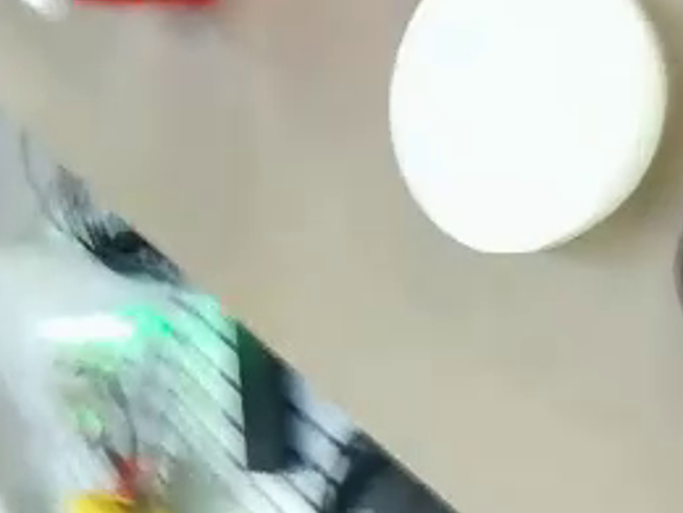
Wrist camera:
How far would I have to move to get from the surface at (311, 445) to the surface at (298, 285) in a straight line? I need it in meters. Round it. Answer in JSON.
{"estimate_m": 0.25}

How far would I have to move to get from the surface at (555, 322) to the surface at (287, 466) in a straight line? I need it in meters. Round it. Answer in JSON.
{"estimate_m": 0.39}

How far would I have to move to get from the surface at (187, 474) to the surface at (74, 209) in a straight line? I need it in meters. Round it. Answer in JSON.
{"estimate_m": 0.28}

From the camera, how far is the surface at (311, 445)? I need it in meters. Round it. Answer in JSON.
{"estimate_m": 0.72}

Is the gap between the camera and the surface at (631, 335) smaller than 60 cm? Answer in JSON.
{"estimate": true}

